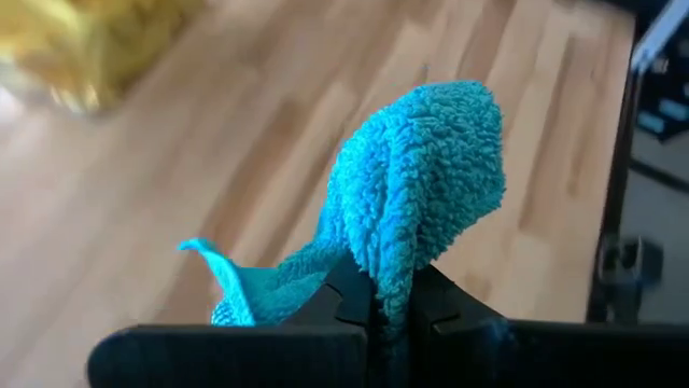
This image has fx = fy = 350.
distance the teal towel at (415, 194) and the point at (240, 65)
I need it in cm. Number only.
40.5
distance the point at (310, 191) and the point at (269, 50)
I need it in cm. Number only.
19.7
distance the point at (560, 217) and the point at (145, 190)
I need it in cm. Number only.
46.1
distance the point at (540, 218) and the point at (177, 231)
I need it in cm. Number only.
39.9
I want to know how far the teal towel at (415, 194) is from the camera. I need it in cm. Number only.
8.2
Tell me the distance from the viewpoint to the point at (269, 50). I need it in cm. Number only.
43.7
